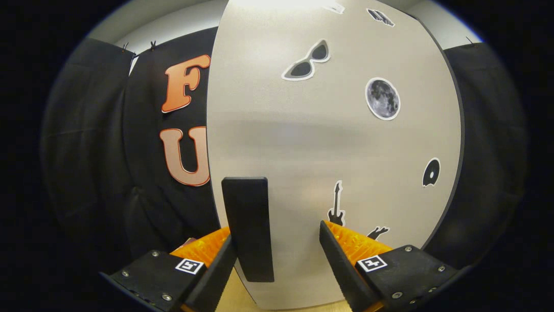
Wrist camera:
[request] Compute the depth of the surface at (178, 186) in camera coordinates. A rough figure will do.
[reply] 70 centimetres
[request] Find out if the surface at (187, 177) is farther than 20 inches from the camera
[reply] Yes
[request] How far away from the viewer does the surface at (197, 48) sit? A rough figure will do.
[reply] 63 centimetres
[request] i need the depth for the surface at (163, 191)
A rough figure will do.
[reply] 71 centimetres
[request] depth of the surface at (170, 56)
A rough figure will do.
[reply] 64 centimetres
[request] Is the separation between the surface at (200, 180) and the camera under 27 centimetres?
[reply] No
